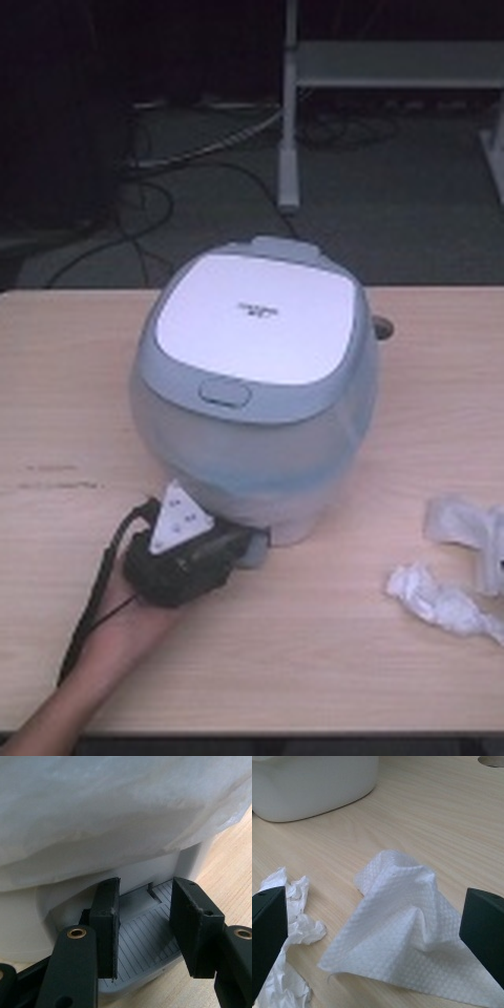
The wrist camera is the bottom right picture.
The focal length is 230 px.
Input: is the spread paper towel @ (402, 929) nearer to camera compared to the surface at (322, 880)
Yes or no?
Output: yes
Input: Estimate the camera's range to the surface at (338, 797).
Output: Roughly 273mm.
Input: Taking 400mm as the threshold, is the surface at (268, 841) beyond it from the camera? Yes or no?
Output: no
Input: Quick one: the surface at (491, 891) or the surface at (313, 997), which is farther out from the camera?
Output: The surface at (491, 891).
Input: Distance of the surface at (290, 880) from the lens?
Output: 209mm from the camera.
